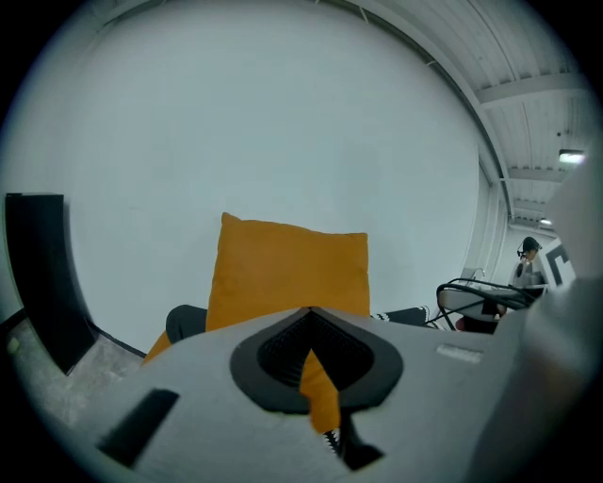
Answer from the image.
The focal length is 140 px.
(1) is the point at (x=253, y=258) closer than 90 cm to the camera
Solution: yep
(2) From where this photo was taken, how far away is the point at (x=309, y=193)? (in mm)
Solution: 488 mm
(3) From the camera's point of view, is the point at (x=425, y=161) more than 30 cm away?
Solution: yep
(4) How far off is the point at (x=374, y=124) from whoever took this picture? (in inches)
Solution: 19.1 in
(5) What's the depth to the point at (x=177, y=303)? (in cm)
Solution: 44.0 cm
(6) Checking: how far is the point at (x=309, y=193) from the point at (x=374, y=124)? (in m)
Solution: 0.456 m
